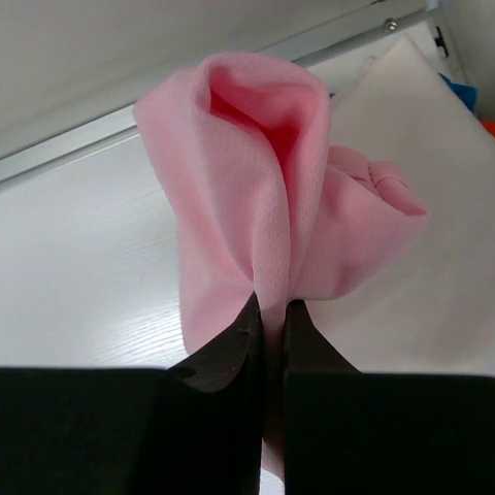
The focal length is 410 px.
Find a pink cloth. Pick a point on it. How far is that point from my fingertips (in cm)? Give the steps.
Where the fingertips would meet: pixel (278, 296), depth ≈ 14.9 cm
Pink cloth: pixel (289, 217), depth ≈ 12.5 cm
Forward = object depth − fingertip depth = 12.5 − 14.9 = -2.4 cm
Right of the fingertips ≈ 0.4 cm
Down from the fingertips ≈ -2.8 cm
Straight-line distance = √(forward² + right² + down²) = √((-2.4)² + 0.4² + (-2.8)²) = 3.7 cm
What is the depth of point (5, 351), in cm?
41.3
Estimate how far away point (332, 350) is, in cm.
9.0
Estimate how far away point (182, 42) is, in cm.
32.3
